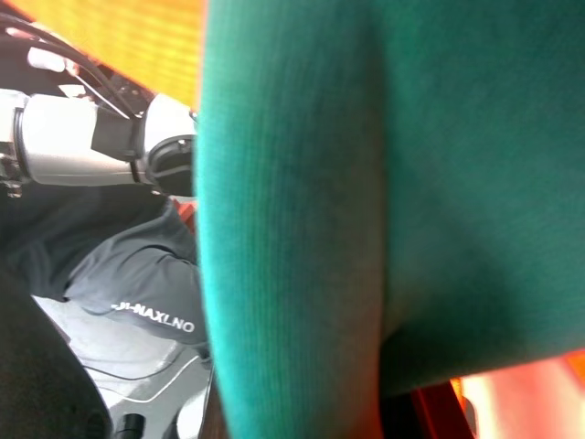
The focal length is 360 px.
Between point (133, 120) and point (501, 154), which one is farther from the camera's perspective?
point (133, 120)

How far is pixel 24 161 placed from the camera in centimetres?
26.2

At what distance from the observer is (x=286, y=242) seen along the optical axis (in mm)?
53

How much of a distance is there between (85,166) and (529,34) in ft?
0.96

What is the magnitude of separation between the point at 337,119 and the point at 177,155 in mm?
238

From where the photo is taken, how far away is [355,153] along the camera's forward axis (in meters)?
0.05

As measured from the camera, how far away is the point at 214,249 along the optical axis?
0.185 ft

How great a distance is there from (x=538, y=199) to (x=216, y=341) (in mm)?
56

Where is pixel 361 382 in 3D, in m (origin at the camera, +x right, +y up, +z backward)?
(0.012, -0.027, -0.059)

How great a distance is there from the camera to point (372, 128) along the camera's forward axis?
0.05 metres

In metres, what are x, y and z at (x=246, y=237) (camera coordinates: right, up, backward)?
(-0.006, -0.003, -0.054)

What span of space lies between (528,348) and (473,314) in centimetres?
1.1

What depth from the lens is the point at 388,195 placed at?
2.22 inches

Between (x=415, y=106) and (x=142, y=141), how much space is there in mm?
258

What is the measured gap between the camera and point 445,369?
0.06 m

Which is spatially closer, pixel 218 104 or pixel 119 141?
pixel 218 104

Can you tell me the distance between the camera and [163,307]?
0.65 m

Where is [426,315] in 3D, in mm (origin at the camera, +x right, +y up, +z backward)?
(24, -17, -63)

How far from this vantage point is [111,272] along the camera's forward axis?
0.65 m

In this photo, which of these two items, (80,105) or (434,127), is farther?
(80,105)
